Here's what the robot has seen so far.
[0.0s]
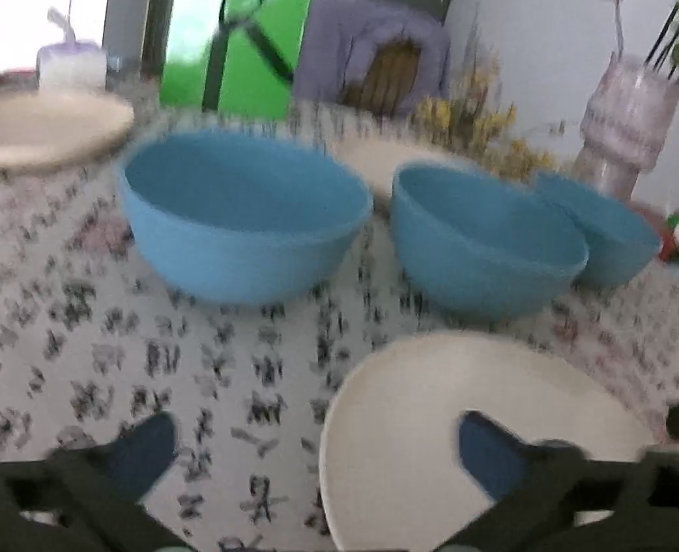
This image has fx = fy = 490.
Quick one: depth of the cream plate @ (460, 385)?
Looks like 27.0 centimeters.
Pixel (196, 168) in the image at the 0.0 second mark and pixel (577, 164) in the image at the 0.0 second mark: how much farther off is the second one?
Pixel (577, 164) in the image at the 0.0 second mark sits 38.6 centimeters further back.
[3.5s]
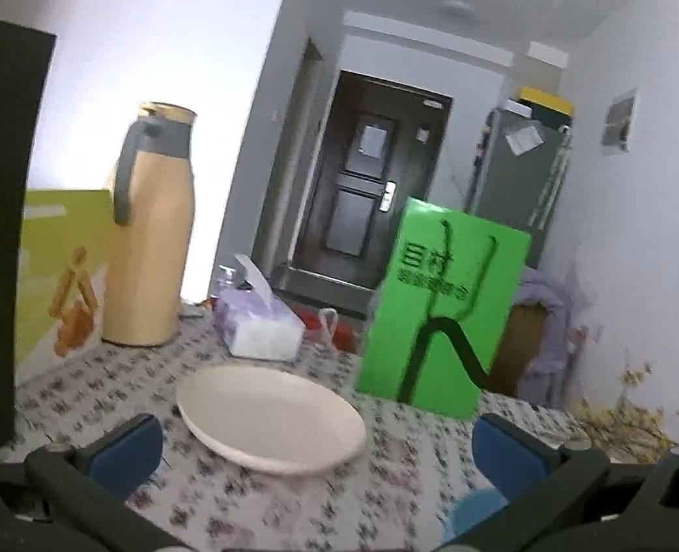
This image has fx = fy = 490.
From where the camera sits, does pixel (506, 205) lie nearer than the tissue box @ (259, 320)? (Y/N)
N
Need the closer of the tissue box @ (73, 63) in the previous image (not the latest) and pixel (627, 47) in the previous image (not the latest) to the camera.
Going with the tissue box @ (73, 63) in the previous image (not the latest).
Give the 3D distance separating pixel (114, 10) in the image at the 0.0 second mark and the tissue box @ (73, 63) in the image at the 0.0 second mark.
Around 256.1 centimeters.
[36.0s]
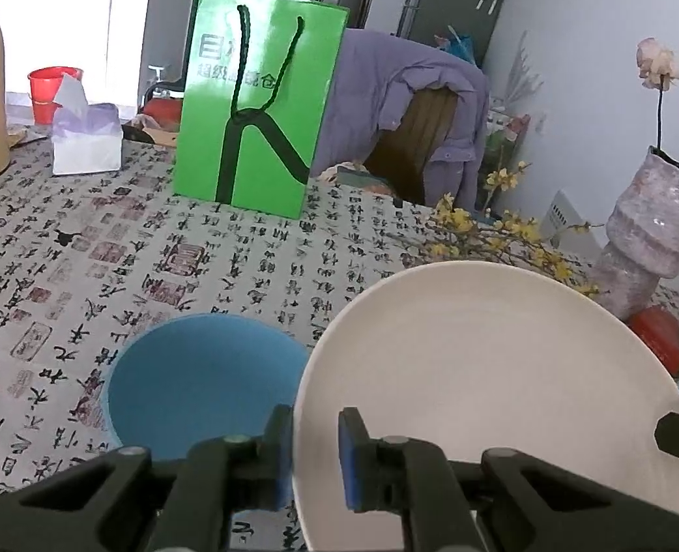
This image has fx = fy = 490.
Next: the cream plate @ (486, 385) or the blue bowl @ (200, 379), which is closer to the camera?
The cream plate is nearer.
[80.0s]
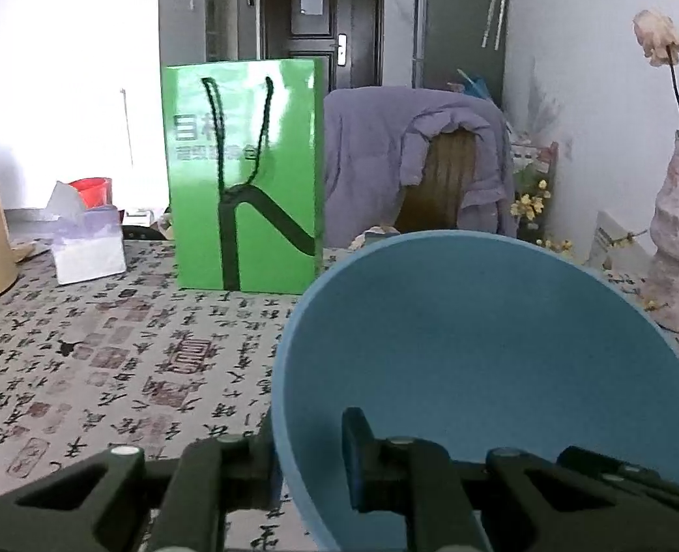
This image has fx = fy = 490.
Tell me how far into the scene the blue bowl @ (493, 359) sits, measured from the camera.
21.0 centimeters, roughly.
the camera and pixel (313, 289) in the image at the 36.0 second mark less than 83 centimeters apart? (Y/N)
Y
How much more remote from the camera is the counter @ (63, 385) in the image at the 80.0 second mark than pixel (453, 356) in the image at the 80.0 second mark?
The gap is 22.2 centimeters.
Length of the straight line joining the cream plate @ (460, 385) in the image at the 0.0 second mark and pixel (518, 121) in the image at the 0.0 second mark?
approx 182.3 centimeters
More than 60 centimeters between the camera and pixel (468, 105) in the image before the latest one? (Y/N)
Y
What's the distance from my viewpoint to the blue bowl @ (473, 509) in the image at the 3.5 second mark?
It's about 34.8 centimeters away.
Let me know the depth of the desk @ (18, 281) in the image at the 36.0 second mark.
That's 43.0 centimeters.
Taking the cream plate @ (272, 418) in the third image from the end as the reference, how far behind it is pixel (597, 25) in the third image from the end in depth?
230.9 centimeters farther.
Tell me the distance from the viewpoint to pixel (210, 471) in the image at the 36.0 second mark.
Approximately 8.3 centimeters.
